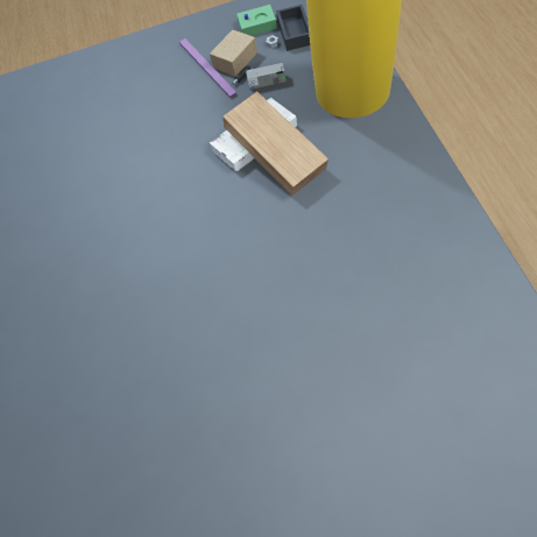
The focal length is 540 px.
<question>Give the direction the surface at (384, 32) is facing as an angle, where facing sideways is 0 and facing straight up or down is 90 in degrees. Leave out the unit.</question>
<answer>1</answer>
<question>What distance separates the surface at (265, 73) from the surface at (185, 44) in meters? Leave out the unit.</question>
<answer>0.198</answer>
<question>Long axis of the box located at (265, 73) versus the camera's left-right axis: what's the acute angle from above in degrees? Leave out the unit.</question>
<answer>9</answer>
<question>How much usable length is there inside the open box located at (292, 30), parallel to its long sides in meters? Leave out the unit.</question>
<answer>0.075</answer>
